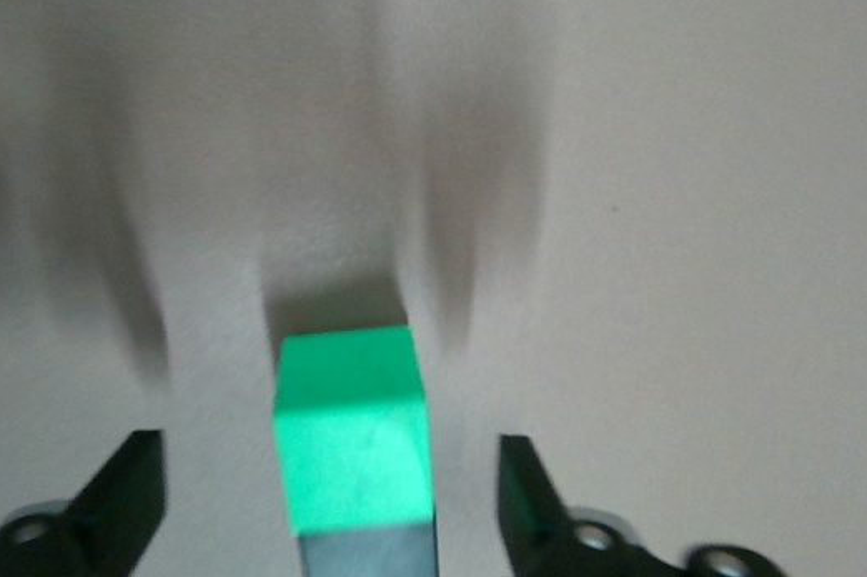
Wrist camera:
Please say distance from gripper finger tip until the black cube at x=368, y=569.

2.4 centimetres

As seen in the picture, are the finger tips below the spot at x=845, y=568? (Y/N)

N

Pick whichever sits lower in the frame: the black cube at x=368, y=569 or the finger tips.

the black cube at x=368, y=569

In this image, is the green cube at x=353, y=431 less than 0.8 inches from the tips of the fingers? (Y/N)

N

